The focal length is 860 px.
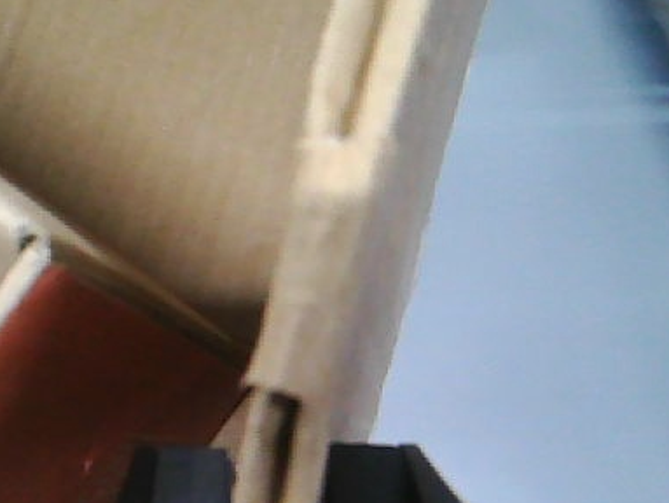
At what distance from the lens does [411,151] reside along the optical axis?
120 mm

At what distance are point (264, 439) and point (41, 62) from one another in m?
0.245

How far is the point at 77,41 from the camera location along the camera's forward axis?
29.9cm

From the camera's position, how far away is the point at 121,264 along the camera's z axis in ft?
0.504

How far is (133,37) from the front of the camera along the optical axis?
0.977 feet

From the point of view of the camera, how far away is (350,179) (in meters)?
0.091

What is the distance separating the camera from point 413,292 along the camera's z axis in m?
1.463

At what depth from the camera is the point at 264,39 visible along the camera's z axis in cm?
29.2

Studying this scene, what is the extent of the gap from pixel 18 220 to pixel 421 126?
6.8 cm

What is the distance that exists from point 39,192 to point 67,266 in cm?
15.1

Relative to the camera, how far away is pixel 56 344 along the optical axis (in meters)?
0.136

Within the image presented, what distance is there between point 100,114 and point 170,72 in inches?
1.09

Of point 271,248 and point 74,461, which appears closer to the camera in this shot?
point 74,461

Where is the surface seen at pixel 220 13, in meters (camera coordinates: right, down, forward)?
(-0.039, -0.082, 0.296)

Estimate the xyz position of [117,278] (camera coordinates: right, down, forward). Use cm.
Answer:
(-3.8, 0.5, 14.8)

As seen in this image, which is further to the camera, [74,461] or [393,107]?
[74,461]

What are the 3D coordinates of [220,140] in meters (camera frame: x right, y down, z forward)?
(-0.037, -0.036, 0.282)

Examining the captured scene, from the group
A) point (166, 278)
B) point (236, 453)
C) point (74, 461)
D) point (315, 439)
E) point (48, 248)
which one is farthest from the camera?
point (166, 278)

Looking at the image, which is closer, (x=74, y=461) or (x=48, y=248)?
(x=48, y=248)

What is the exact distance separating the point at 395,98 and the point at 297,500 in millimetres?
45

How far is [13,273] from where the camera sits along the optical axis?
0.130 m

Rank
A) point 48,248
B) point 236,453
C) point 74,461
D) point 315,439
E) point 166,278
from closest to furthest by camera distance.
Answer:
1. point 315,439
2. point 48,248
3. point 74,461
4. point 236,453
5. point 166,278
